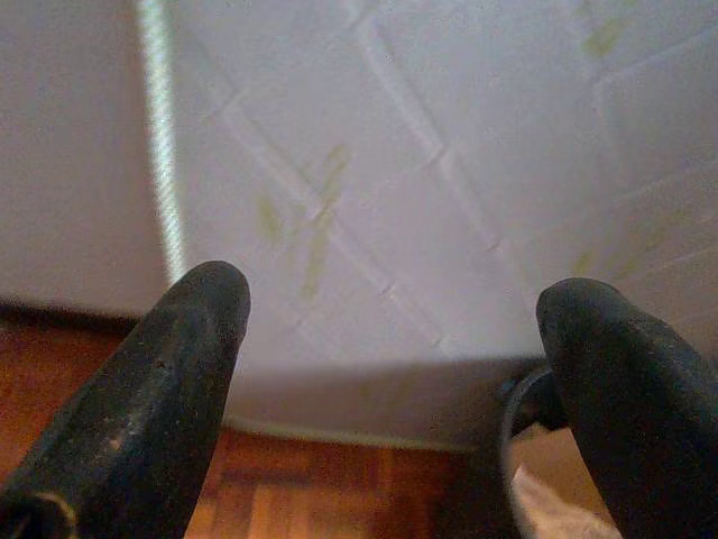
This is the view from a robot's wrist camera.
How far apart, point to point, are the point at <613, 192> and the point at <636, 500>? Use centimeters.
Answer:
roughly 34.5 centimeters
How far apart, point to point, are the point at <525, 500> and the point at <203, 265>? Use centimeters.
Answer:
roughly 57.3 centimeters
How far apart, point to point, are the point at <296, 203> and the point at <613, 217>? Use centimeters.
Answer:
roughly 26.4 centimeters
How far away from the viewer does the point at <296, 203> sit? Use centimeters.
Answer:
It's 36.8 centimeters away.
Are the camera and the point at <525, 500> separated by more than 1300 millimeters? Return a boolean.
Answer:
False
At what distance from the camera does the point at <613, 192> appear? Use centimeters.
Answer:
Depth: 36.0 centimeters.
